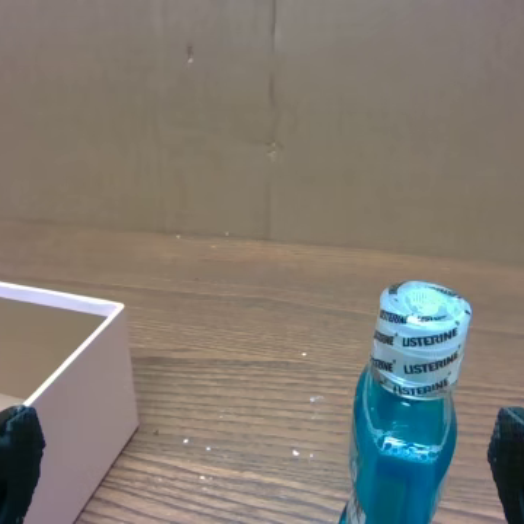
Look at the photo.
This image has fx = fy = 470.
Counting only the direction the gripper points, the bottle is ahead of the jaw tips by 2.1 in.
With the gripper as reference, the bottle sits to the right.
